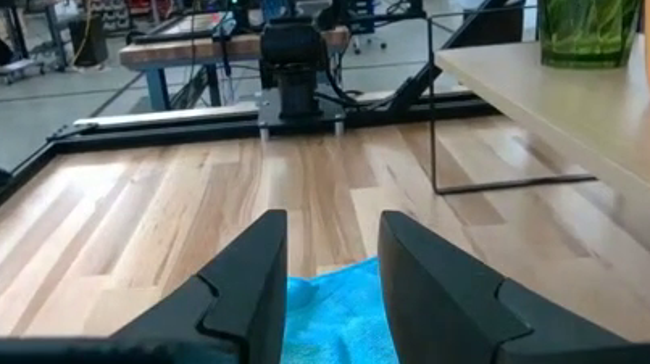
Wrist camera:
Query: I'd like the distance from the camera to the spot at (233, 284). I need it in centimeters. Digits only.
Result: 7.2
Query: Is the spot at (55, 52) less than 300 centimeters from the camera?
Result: No
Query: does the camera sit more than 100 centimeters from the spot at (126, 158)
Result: No
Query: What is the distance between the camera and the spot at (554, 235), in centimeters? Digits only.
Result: 46.6
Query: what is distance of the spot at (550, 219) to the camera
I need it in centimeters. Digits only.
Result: 49.2
